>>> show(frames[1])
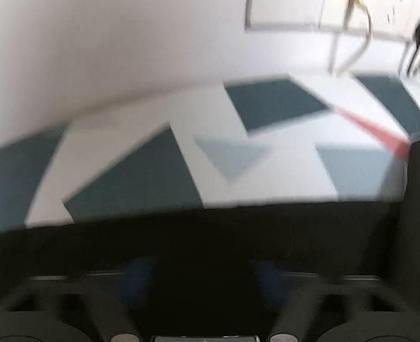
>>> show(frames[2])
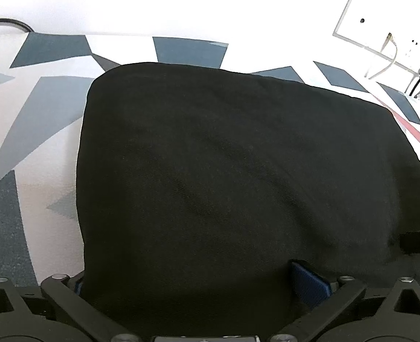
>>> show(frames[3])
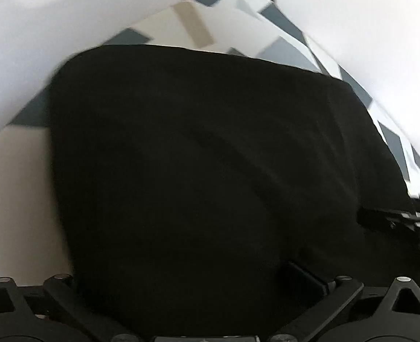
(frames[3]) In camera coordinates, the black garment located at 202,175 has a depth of 138 mm.
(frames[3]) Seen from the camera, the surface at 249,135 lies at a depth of 165 mm.
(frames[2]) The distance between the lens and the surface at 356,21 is 405 mm.
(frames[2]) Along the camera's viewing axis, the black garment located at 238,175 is 148 mm out.
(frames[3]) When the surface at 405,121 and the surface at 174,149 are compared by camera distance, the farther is the surface at 405,121.
